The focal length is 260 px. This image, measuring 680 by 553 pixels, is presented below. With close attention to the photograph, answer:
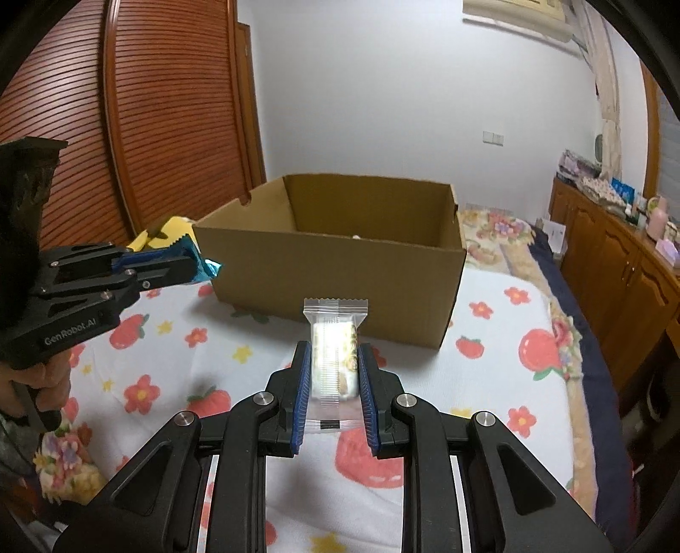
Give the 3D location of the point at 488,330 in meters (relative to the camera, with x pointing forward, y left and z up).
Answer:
(0.272, -0.188, -0.058)

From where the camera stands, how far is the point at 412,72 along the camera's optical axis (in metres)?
1.374

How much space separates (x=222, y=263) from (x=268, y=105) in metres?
2.207

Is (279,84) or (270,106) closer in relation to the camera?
(279,84)

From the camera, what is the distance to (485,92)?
1272mm

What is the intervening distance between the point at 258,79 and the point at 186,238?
240.4 cm

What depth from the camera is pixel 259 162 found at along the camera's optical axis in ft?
6.827

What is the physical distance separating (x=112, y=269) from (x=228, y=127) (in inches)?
47.59

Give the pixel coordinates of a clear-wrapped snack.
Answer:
(334, 353)

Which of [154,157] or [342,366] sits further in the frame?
[154,157]

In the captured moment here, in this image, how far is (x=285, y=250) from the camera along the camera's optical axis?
0.814ft

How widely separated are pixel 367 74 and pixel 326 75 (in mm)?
327

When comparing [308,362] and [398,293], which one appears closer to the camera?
[308,362]

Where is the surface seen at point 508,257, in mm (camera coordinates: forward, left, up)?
(886, -711, 101)

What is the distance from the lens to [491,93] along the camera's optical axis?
1.254 meters

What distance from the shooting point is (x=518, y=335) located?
0.258 metres

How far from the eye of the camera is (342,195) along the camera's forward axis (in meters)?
0.435

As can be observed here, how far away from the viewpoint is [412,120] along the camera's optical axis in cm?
161.2
